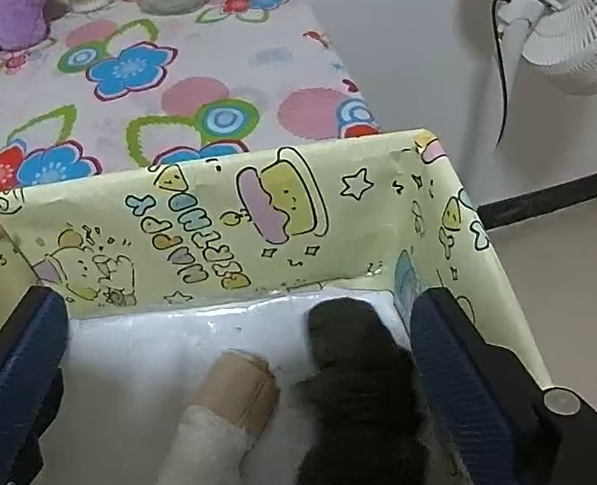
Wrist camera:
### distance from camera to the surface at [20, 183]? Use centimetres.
approx. 34.4 cm

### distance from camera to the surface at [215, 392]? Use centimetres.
approx. 22.1 cm

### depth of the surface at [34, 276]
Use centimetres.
approx. 22.1 cm

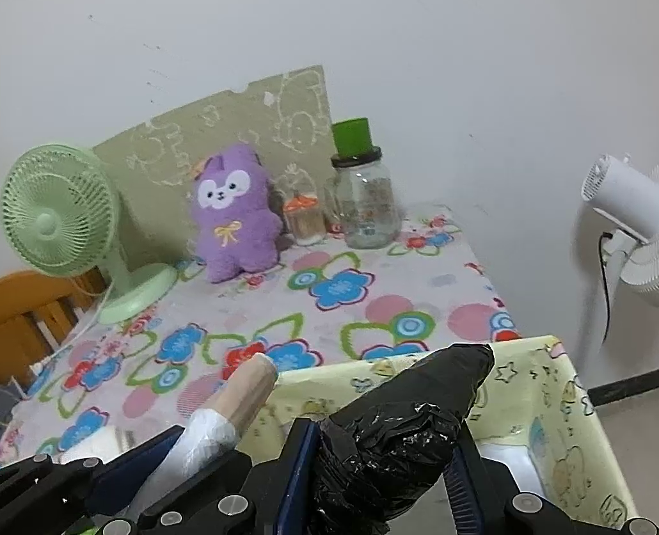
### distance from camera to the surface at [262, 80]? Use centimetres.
approx. 61.5 cm

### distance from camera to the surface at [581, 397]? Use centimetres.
approx. 15.8 cm

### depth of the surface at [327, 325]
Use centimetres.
approx. 44.0 cm

